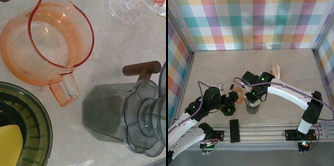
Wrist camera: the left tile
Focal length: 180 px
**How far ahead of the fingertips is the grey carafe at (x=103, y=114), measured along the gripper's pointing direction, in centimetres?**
12.0 cm.

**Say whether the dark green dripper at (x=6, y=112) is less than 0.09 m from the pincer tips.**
No.

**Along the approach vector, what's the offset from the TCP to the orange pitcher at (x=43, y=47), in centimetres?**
18.0 cm.

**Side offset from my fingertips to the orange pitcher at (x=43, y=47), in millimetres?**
97 mm left.

